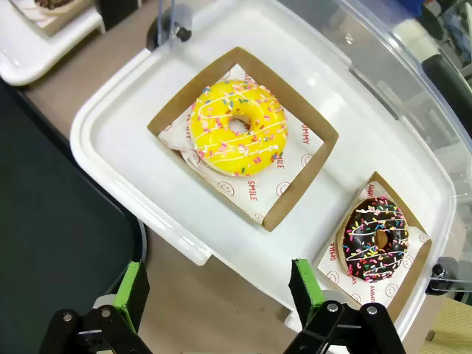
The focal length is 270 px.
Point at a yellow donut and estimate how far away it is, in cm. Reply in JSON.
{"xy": [234, 154], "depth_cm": 22.6}
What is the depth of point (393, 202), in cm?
26.2
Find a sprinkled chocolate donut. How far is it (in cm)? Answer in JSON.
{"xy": [371, 262], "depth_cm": 23.9}
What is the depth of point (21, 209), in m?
0.206
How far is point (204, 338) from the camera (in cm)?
23.1
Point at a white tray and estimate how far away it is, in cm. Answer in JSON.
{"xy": [115, 147], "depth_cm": 23.2}
